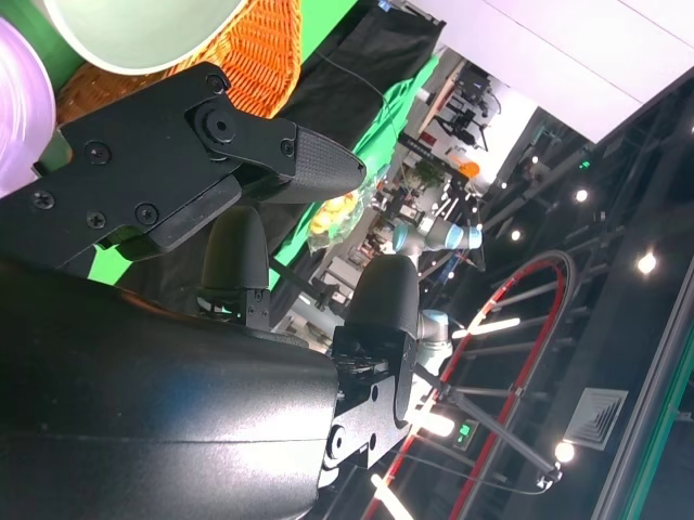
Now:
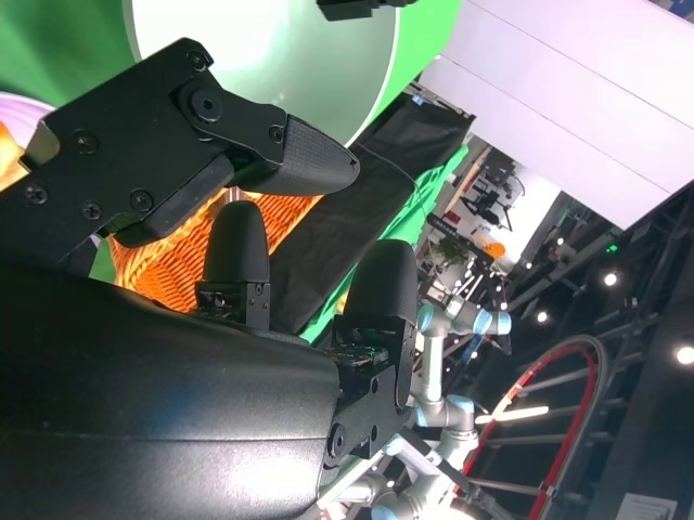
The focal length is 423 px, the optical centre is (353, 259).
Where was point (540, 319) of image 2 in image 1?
[514, 237]
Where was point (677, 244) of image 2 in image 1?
[646, 157]
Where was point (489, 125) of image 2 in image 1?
[463, 35]
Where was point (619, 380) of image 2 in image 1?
[585, 291]
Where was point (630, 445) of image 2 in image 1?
[591, 347]
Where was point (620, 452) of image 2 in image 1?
[582, 354]
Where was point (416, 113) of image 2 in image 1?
[383, 20]
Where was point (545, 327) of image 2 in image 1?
[519, 245]
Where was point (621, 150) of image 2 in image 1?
[597, 58]
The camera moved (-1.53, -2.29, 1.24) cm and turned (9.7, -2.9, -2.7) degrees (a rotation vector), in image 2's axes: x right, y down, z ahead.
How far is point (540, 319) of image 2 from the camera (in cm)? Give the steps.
Same point in image 1: (514, 237)
Lens distortion: small
Without the rotation = (514, 237) rotated by (-9.7, 2.9, 2.7) degrees = (539, 318)
Shift in x = 539 − 540 = -1 px, too small to triangulate
Depth by eye ≈ 515.1 cm
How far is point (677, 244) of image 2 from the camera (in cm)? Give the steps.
Same point in image 1: (646, 157)
Lens distortion: small
Without the rotation = (646, 157) rotated by (-9.7, 2.9, 2.7) degrees = (674, 243)
Shift in x = 674 − 677 = -3 px, too small to triangulate
Depth by eye ≈ 363.1 cm
